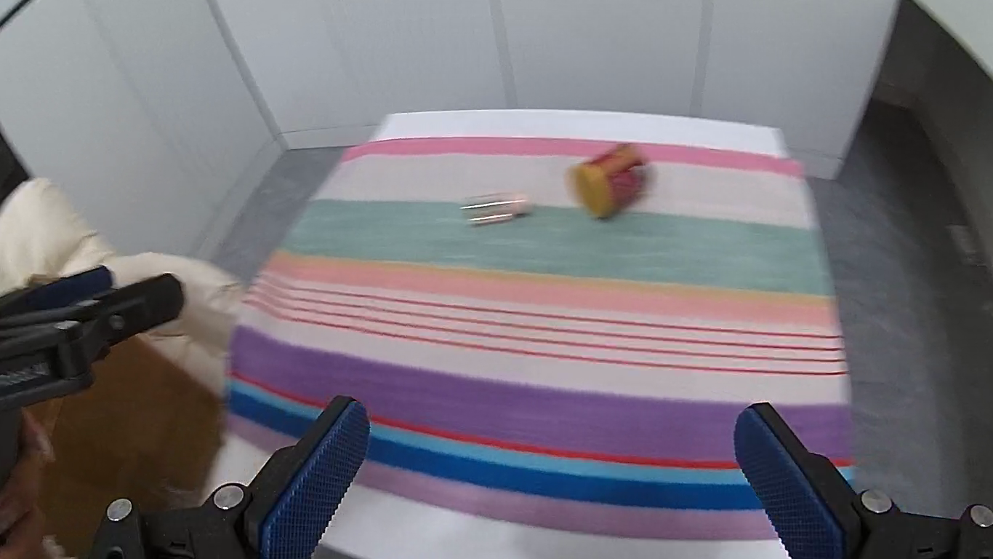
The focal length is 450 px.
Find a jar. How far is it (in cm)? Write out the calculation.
Pixel: (611, 181)
Opposite edges: (576, 199), (646, 165)
Apparent span = sqrt((646 - 576)^2 + (199 - 165)^2) = 78 px
Actual span: about 7.9 cm
Distance = focal length * actual span / apparent span = 450 * 7.9 / 78 = 45.6 cm
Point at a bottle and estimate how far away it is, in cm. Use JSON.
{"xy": [495, 208], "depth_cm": 44.9}
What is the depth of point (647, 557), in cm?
27.0
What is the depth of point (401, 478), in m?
0.32
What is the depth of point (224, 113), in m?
1.06
